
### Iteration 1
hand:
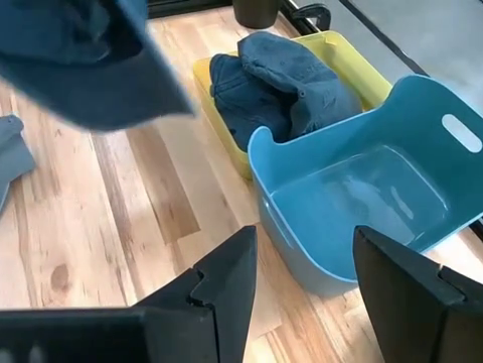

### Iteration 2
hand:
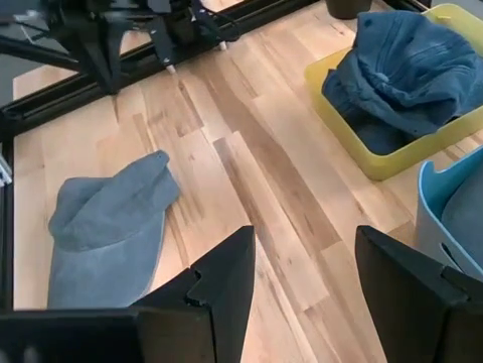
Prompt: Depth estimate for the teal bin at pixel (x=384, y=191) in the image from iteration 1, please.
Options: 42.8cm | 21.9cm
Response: 42.8cm

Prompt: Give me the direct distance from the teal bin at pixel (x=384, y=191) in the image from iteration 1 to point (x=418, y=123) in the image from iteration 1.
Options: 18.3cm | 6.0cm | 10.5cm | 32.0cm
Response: 10.5cm

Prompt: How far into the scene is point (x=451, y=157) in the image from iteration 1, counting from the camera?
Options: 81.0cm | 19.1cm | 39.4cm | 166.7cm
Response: 39.4cm

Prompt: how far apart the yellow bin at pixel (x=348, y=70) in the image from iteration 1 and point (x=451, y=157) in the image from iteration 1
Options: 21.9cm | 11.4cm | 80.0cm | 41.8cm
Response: 21.9cm

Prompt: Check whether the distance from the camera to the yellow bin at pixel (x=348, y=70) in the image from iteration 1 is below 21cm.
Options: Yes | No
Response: No

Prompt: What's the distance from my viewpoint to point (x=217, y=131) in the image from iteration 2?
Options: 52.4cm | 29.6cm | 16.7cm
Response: 52.4cm

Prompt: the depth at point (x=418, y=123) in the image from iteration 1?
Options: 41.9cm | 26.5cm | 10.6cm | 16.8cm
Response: 41.9cm

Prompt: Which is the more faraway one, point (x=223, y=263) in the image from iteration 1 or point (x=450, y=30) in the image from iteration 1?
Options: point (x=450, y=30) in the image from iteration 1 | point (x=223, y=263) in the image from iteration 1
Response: point (x=450, y=30) in the image from iteration 1

